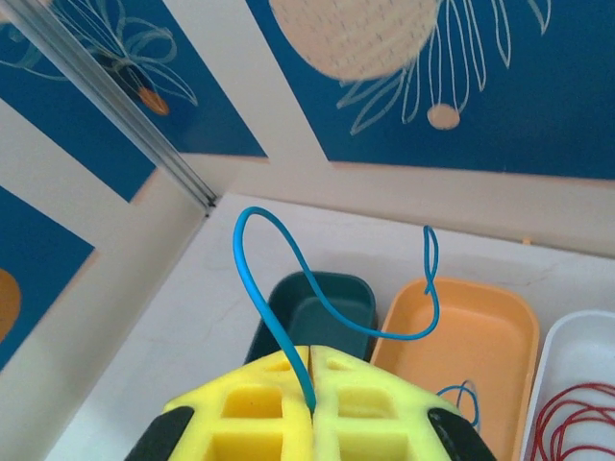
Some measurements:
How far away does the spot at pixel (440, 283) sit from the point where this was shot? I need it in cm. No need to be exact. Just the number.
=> 48
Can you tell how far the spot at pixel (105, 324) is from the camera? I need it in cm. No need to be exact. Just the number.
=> 76
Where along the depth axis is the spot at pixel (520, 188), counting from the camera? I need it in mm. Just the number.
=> 458
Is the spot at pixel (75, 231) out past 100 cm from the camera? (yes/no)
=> no
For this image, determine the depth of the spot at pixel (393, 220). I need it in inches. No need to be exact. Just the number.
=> 25
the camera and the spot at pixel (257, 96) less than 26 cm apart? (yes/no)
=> no
